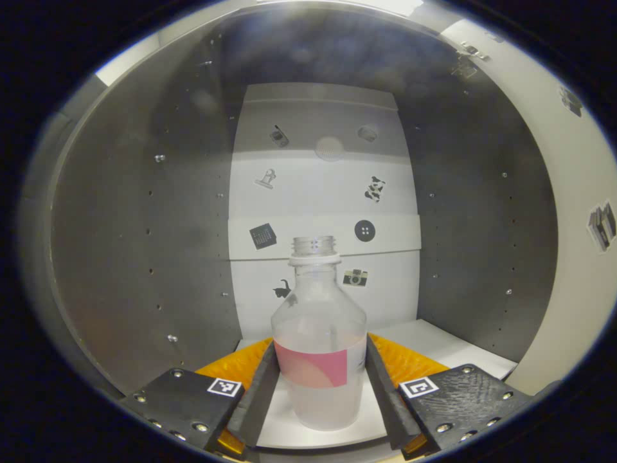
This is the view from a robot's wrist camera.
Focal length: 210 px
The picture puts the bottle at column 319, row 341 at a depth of 0.094 m.
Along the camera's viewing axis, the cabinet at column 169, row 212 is 0.153 m out.
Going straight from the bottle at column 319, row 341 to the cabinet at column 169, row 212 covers 0.167 m.
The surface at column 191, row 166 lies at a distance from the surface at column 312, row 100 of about 0.355 m.
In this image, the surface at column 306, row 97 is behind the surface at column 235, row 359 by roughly 0.289 m.
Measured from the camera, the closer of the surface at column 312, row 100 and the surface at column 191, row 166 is the surface at column 191, row 166.
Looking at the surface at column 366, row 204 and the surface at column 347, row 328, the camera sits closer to the surface at column 347, row 328.
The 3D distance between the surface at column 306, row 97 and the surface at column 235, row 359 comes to 0.532 m.
